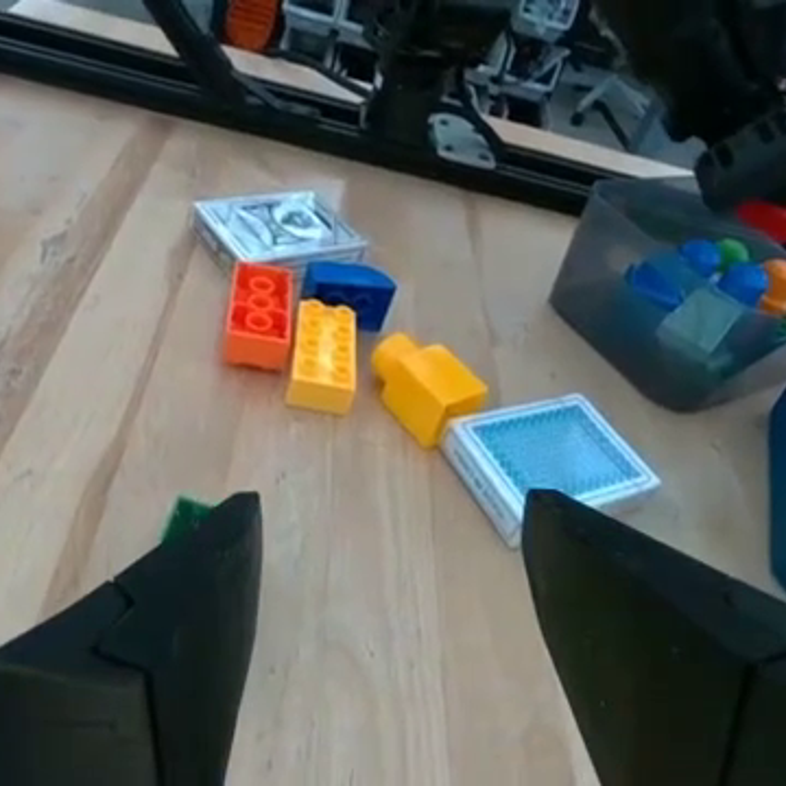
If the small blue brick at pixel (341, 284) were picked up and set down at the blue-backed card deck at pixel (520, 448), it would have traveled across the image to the right.
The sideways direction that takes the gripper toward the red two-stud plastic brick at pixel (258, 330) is left.
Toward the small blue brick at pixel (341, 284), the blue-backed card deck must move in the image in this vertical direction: up.
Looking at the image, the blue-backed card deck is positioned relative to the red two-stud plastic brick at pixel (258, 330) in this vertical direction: down.
